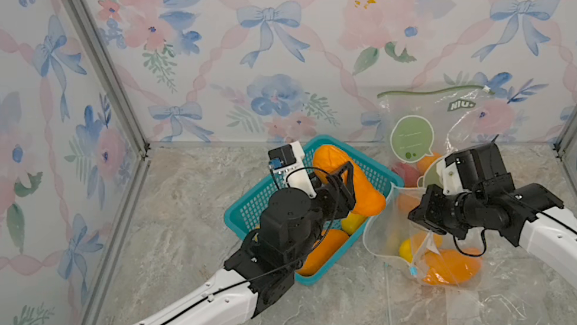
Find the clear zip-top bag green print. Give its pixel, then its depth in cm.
(419, 124), 97.5 cm
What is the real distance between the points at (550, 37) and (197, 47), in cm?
82.0
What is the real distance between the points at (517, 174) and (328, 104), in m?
0.537
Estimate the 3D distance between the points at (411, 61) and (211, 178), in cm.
58.9
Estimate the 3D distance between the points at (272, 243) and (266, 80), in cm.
62.5
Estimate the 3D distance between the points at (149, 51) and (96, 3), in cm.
14.2
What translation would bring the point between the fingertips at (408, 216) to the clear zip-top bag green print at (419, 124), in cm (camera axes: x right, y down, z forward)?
4.9, -19.5, 13.5
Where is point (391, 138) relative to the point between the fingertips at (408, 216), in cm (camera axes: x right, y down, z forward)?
-1.5, -16.4, 13.0
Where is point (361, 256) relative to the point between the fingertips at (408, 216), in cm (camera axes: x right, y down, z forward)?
-7.6, 10.2, 17.8
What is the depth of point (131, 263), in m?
1.010
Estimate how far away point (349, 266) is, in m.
1.001
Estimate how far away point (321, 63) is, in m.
1.072
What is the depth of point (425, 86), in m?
1.121
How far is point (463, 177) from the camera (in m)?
0.678
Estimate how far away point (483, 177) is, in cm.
64.6
